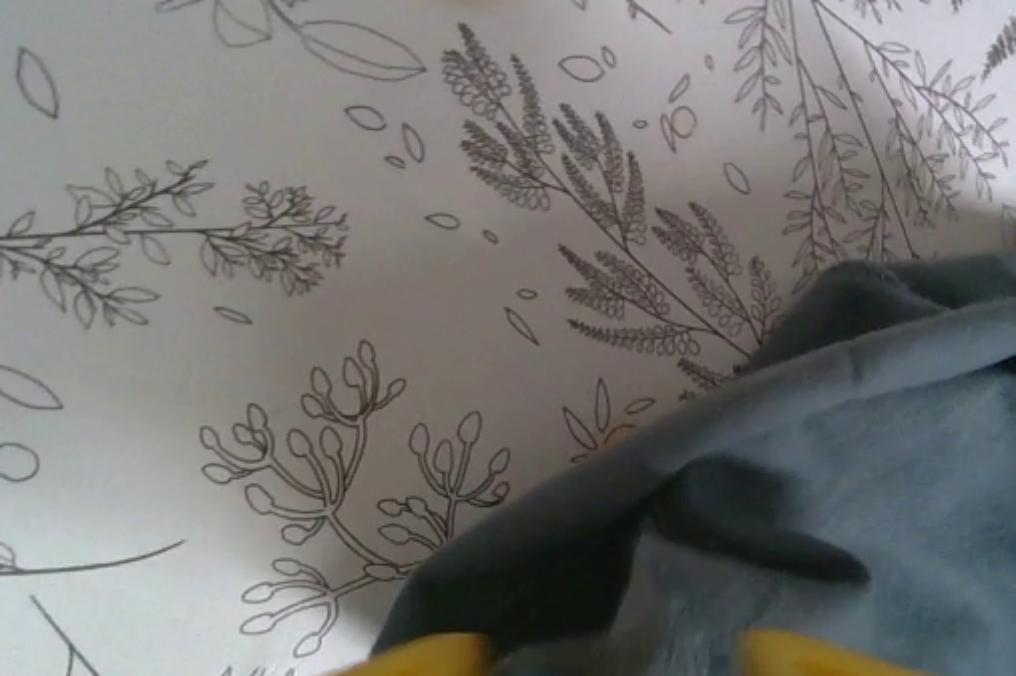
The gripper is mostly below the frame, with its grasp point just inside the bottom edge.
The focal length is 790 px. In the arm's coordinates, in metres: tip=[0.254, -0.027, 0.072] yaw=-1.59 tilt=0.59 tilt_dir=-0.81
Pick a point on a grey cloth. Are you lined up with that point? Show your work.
Grey cloth: at (962, 478)
Going straight down, the gripper lands at: (521, 590)
Offset right in the image ≈ 0.080 m
Offset up in the image ≈ 0.013 m
Image right, in the arm's axes = (cos(yaw), sin(yaw)) = (cos(-1.59), sin(-1.59)) = (-0.019, -1.000)
Image up, in the arm's axes = (-sin(yaw), cos(yaw)) = (1.000, -0.019)
Move = offset right · image right + offset up · image up = 0.080 · (-0.019, -1.000) + 0.013 · (1.000, -0.019) = (0.011, -0.080) m
Goal = tip + move = (0.254, -0.027) + (0.011, -0.080) = (0.265, -0.107) m
Distance to move = √(0.011² + (-0.080)²) = 0.081 m
Lined up (within 0.02 m)? 0.081 ≥ 0.02, so no
